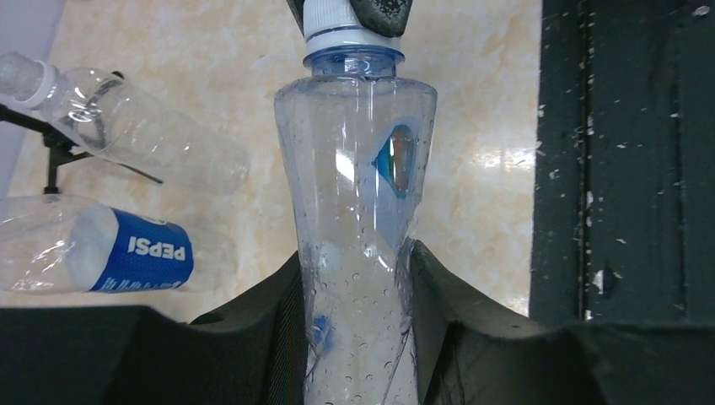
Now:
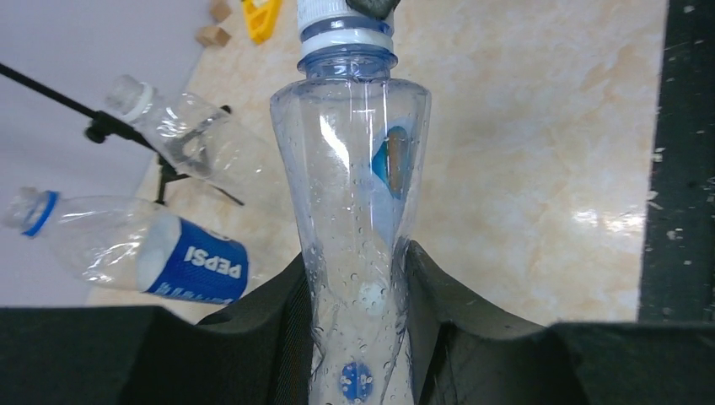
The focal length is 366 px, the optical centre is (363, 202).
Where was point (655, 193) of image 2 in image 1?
[540, 143]
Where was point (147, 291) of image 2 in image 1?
[92, 289]
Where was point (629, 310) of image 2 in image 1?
[526, 238]
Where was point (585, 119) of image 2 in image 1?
[486, 82]
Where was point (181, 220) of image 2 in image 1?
[114, 211]
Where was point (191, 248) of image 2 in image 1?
[133, 238]
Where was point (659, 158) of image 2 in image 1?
[542, 113]
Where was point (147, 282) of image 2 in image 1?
[87, 280]
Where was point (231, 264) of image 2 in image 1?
[174, 247]
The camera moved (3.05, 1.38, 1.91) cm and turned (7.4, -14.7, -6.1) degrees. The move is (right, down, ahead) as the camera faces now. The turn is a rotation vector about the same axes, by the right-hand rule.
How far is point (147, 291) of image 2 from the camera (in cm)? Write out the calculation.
Match in image 1: (92, 289)
Lens distortion: small
With the camera's turn undone = (92, 289) rotated by (-7.4, 14.7, 6.1) degrees = (202, 303)
Disparity in x = 202 - 147 = 55 px
Pixels from centre = 202 - 363 = -161 px
Depth = (focal length * move right - pixels from centre * move ahead) / disparity = (366 * 3.05 - (-161) * 1.91) / 55 = (1116.3 - (-307.51)) / 55 = 1423.81 / 55 = 25.9 cm
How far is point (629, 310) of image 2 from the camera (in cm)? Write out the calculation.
Match in image 1: (526, 238)
Lens distortion: small
With the camera's turn undone = (526, 238) rotated by (-7.4, 14.7, 6.1) degrees = (654, 324)
Disparity in x = 654 - 629 = 25 px
Pixels from centre = 654 - 363 = 291 px
Depth = (focal length * move right - pixels from centre * move ahead) / disparity = (366 * 3.05 - 291 * 1.91) / 25 = (1116.3 - 555.81) / 25 = 560.49 / 25 = 22.4 cm
